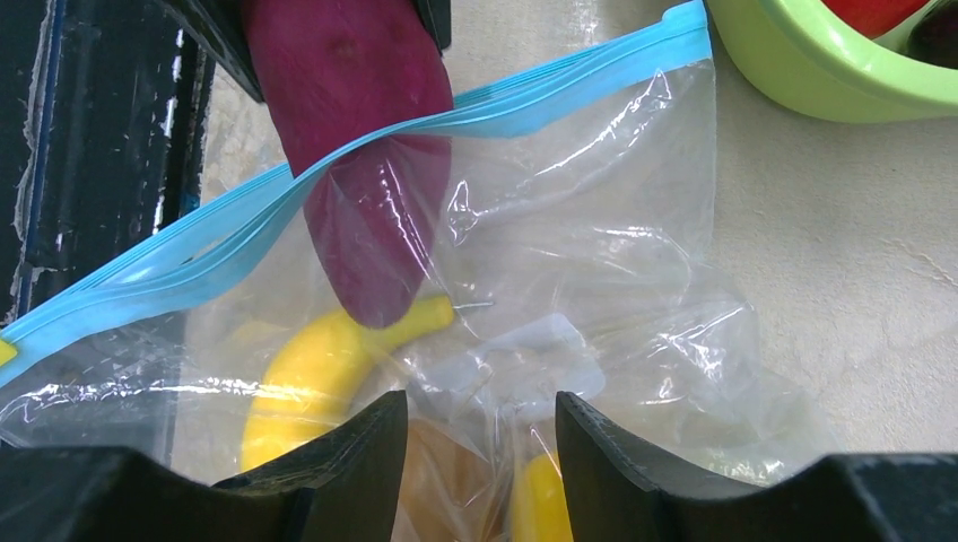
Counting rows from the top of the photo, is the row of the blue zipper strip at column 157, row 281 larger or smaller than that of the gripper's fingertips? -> The row number is smaller for the blue zipper strip at column 157, row 281.
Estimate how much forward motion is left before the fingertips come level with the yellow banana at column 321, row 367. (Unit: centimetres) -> 3.3 centimetres.
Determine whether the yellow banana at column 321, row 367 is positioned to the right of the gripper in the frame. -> No
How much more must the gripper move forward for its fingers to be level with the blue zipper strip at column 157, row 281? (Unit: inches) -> 1.5 inches.
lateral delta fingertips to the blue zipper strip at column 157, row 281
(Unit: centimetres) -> For the blue zipper strip at column 157, row 281: 11.0 centimetres to the left.
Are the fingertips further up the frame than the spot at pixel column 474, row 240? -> No.
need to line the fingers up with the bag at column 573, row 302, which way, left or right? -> Right.
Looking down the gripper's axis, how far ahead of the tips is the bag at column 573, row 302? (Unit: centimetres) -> About 5.5 centimetres, forward only.
